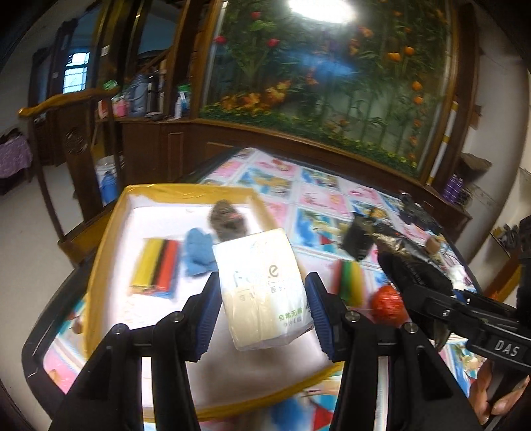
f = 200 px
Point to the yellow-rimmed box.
(109, 232)

